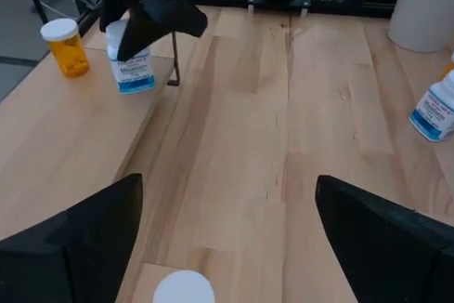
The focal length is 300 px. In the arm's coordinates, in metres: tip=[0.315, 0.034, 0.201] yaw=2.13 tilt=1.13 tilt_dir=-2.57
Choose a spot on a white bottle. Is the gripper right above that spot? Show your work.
White bottle: pixel (448, 104)
Spot straight below the gripper: below the picture
Gap right in the picture ≈ 0.272 m
Gap up in the picture ≈ 0.213 m
Picture right, in the arm's axes = (cos(yaw), sin(yaw)) = (cos(2.13), sin(2.13)) = (-0.531, 0.848)
Picture up, in the arm's axes = (-sin(yaw), cos(yaw)) = (-0.848, -0.531)
Move = gap right × picture right + gap up × picture up = 0.272 × (-0.531, 0.848) + 0.213 × (-0.848, -0.531) = (-0.325, 0.118) m
New position = tip + move = (0.315, 0.034) + (-0.325, 0.118) = (-0.010, 0.152) m
Distance to move = √((-0.325)² + 0.118²) = 0.346 m
Lined up (within 0.02 m)? 0.346 ≥ 0.02, so no
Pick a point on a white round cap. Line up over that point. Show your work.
White round cap: pixel (60, 29)
Spot straight below the gripper: below the picture
Gap right in the picture ≈ -0.197 m
Gap up in the picture ≈ 0.296 m
Picture right, in the arm's axes = (cos(yaw), sin(yaw)) = (cos(2.13), sin(2.13)) = (-0.531, 0.848)
Picture up, in the arm's axes = (-sin(yaw), cos(yaw)) = (-0.848, -0.531)
Move = gap right × picture right + gap up × picture up = -0.197 × (-0.531, 0.848) + 0.296 × (-0.848, -0.531) = (-0.146, -0.324) m
New position = tip + move = (0.315, 0.034) + (-0.146, -0.324) = (0.169, -0.290) m
Distance to move = √((-0.146)² + (-0.324)²) = 0.355 m
Lined up already (within 0.02 m)? 0.355 ≥ 0.02, so no
